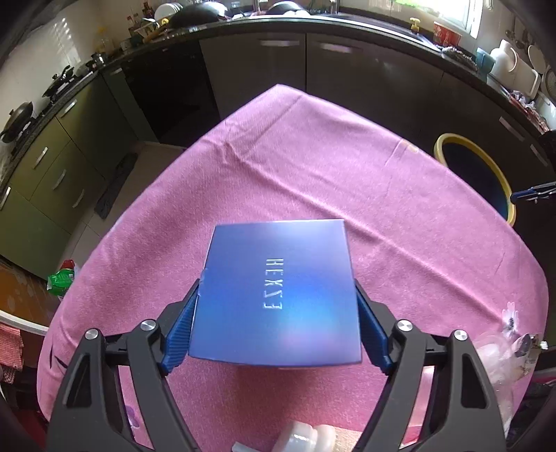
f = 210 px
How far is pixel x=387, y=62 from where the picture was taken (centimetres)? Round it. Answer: 39
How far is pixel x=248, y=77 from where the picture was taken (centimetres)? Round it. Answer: 62
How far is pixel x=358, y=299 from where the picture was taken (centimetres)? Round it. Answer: 9
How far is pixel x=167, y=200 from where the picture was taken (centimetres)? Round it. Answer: 18
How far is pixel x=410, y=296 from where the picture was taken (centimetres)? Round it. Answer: 14
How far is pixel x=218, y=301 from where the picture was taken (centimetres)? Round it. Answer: 9
